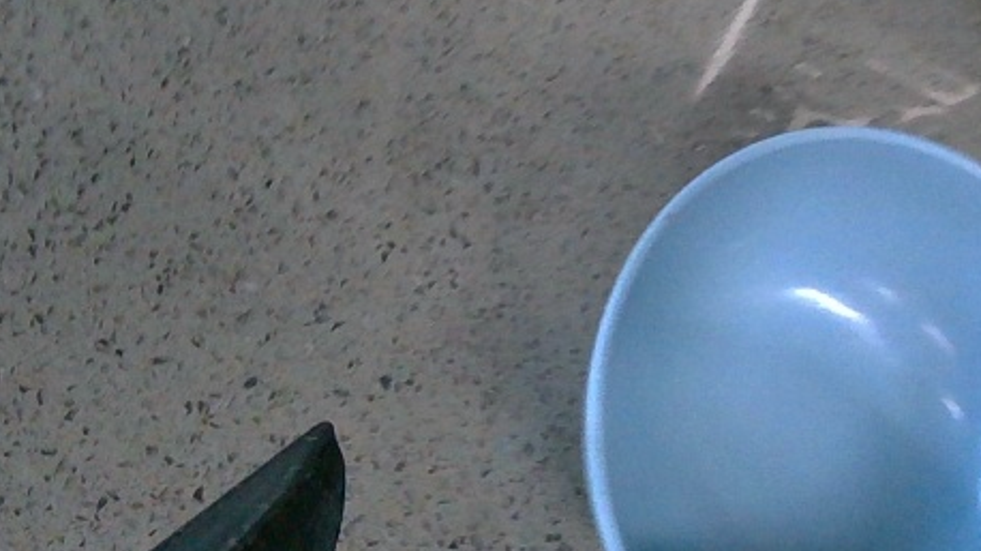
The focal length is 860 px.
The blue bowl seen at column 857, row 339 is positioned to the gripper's right.
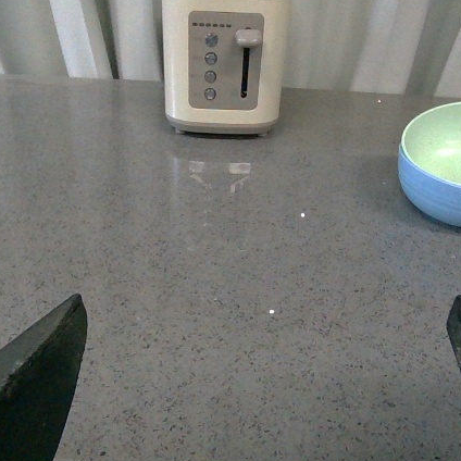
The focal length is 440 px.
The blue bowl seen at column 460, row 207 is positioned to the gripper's right.
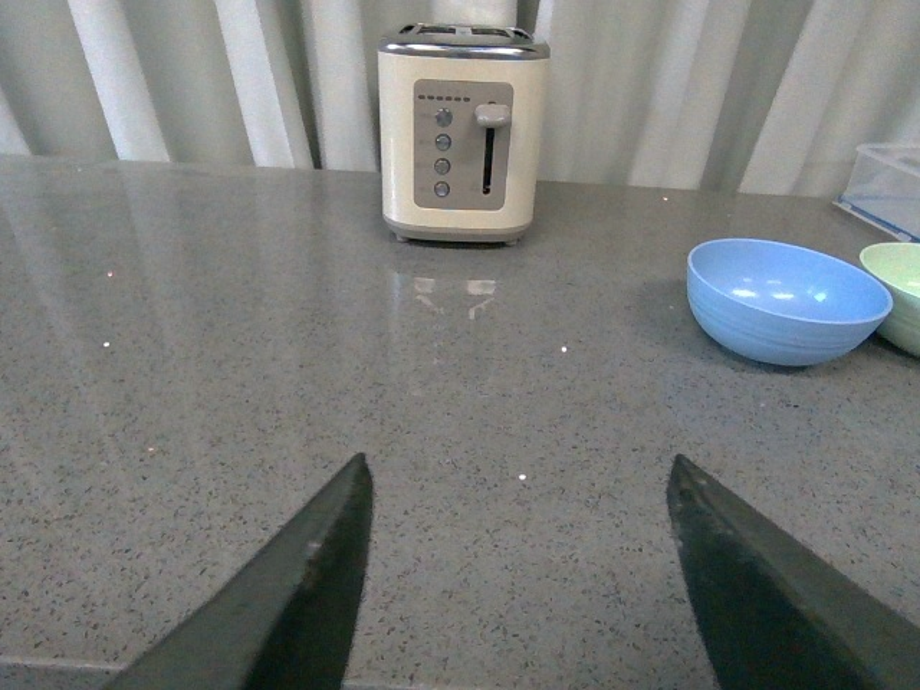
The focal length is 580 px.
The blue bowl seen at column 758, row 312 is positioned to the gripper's right.
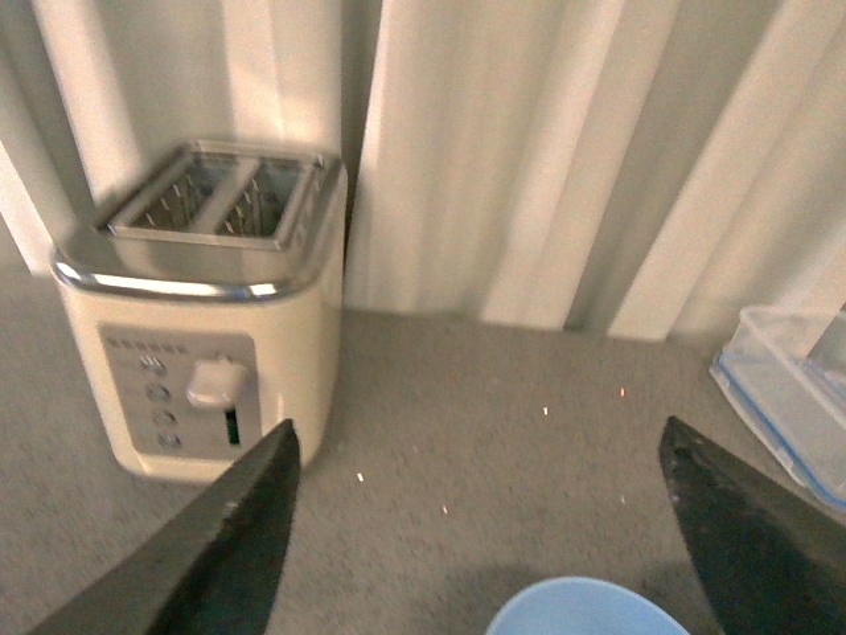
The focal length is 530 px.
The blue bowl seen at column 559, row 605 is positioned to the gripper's right.
